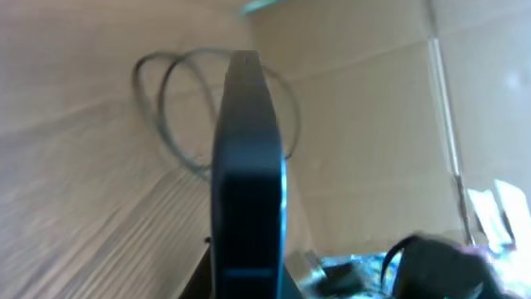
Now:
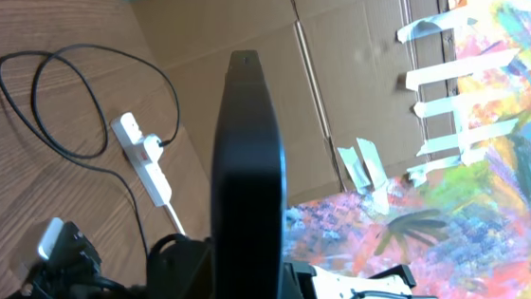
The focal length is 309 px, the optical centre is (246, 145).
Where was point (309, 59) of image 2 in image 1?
[443, 81]
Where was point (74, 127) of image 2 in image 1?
[193, 135]
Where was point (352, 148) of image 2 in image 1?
[488, 192]
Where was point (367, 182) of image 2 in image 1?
[506, 239]
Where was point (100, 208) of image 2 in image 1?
[208, 225]
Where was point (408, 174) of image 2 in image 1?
out of view
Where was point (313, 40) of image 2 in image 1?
[451, 59]
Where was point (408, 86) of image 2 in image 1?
out of view
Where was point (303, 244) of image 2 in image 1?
hidden
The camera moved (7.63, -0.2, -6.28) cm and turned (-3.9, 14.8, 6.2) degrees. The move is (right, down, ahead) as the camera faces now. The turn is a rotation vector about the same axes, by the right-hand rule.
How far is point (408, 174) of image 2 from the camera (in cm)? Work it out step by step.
In image 1: out of view, so can't triangulate
Estimated depth ≈ 107.8 cm
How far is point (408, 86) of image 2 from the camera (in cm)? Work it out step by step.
In image 1: out of view, so can't triangulate
Estimated depth ≈ 95.8 cm
